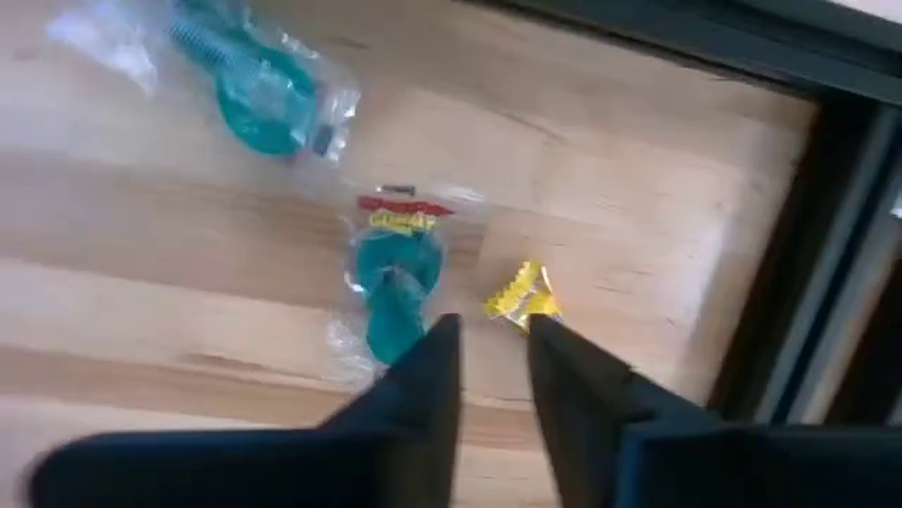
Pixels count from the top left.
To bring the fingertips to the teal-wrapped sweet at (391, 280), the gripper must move 1.2 inches to the left, 0.2 inches up and 0.7 inches forward.
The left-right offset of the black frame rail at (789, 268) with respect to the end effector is 4.0 inches to the right.
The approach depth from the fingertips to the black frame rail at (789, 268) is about 1.9 inches.
